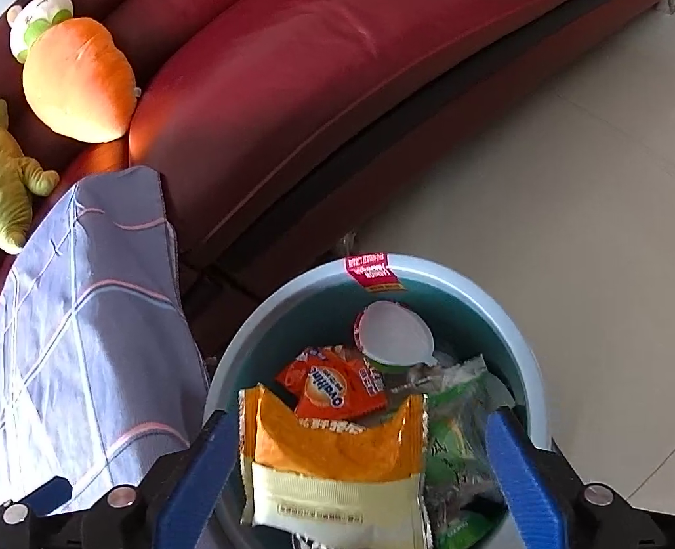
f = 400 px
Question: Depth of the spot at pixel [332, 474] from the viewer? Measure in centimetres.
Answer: 18 cm.

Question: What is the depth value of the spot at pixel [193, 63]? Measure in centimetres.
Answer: 64 cm.

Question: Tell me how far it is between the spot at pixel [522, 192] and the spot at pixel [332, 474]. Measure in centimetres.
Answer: 71 cm.

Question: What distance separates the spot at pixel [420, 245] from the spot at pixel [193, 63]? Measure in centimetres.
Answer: 56 cm.

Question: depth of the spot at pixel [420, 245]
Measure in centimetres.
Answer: 78 cm.

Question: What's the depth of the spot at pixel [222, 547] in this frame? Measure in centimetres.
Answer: 20 cm.

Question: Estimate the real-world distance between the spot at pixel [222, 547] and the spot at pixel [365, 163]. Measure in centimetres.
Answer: 54 cm.

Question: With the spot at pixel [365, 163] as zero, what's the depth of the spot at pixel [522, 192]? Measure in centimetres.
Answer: 12 cm.

